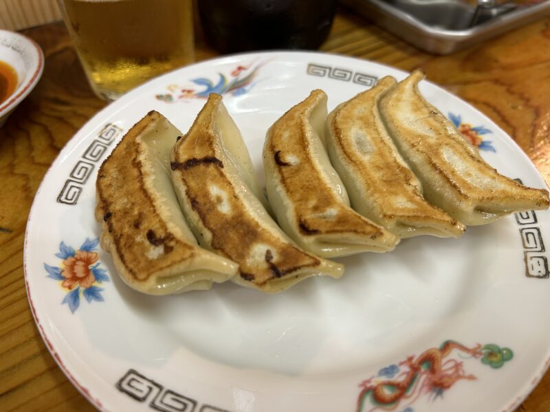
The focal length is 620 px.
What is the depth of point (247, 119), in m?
0.342
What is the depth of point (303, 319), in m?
0.265
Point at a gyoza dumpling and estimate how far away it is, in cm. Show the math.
Position in the image: (235, 206)
Endpoints: (190, 129), (286, 288)
Apparent size = √((286 - 190)² + (288 - 129)²) = 186 px
Physical size ≈ 7.8 cm
Depth = focal length · physical size / apparent size = 620 · 7.8 / 186 = 26.0 cm
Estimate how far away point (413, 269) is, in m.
0.281
